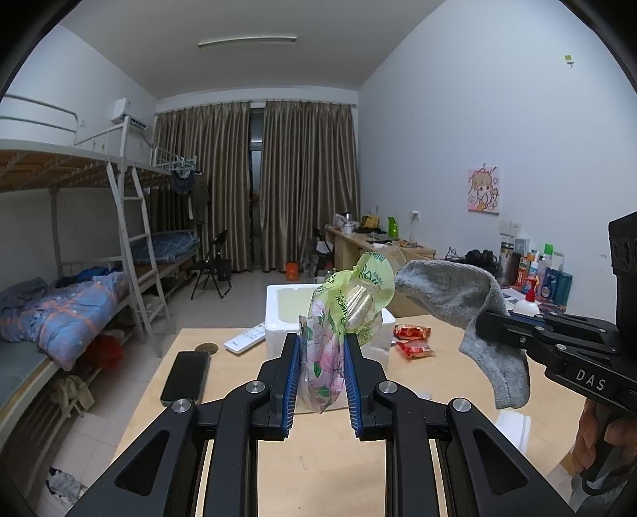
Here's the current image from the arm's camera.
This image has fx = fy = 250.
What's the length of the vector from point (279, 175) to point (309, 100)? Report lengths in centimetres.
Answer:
139 centimetres
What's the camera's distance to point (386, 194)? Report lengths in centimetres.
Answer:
272 centimetres
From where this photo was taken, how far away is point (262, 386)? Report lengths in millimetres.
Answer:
79 millimetres
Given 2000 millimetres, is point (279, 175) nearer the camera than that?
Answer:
no
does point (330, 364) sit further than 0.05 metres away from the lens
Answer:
yes
